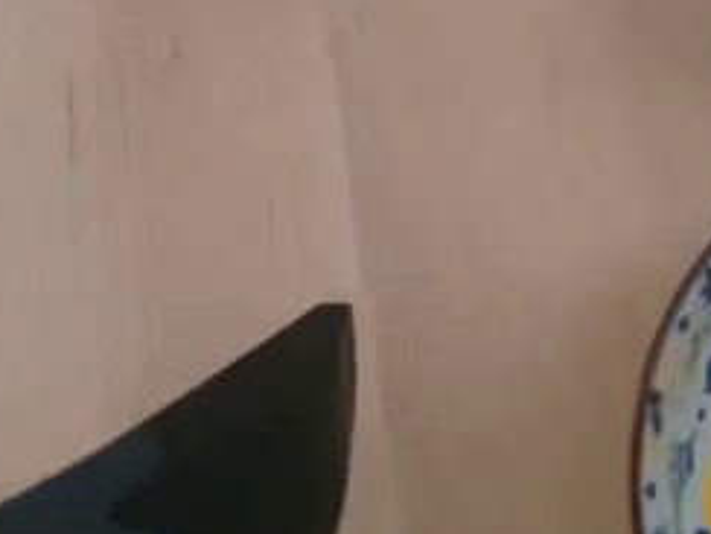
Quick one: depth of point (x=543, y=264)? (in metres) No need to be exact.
0.21 m
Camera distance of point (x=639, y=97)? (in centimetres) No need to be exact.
21 cm
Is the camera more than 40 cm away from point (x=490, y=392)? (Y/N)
N
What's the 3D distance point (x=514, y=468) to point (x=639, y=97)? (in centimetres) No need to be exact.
9 cm
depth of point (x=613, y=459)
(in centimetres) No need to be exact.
20 cm
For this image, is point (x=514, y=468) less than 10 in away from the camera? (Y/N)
Y
